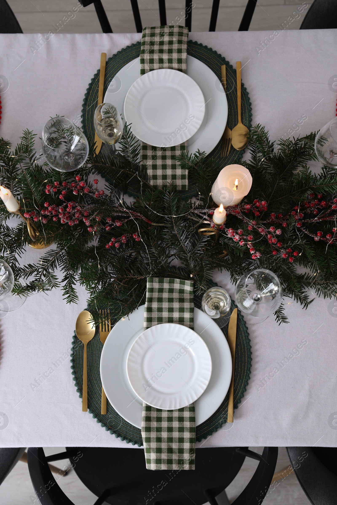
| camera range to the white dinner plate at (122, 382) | 0.86 m |
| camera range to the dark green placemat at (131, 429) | 0.87 m |
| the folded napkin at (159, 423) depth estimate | 0.83 m |
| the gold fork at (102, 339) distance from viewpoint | 0.89 m |
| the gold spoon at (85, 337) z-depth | 0.89 m |
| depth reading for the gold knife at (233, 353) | 0.88 m |
